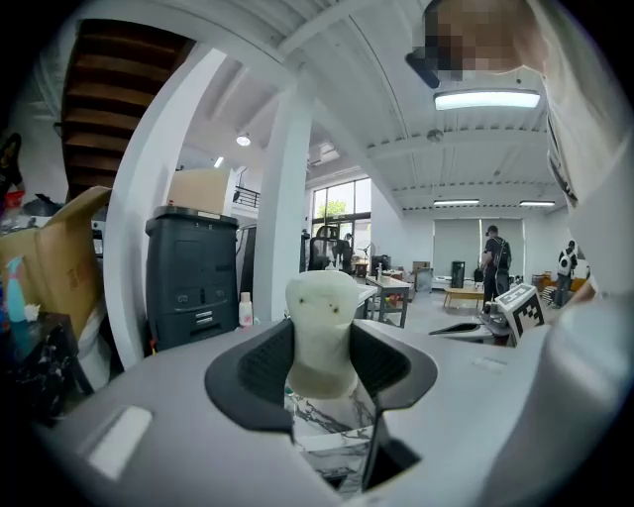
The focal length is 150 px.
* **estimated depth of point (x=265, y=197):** 3ft
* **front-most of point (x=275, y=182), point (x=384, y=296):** point (x=275, y=182)
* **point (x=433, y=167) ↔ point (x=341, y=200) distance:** 15ft
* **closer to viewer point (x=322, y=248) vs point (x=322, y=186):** point (x=322, y=248)
